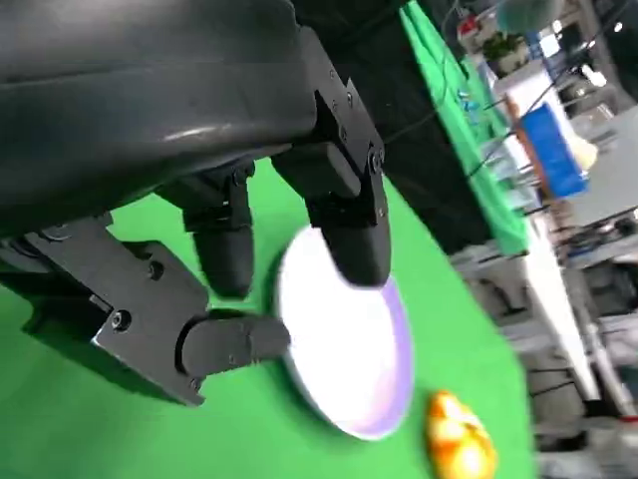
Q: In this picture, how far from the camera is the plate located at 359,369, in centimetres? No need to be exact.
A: approx. 38 centimetres
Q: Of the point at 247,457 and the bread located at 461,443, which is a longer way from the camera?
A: the bread located at 461,443
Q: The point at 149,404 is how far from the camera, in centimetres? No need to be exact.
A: approx. 21 centimetres
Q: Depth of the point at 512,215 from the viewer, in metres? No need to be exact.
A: approx. 1.11 metres
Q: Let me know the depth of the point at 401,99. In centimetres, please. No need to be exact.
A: approx. 102 centimetres
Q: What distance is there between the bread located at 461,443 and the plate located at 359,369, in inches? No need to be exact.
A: approx. 6 inches
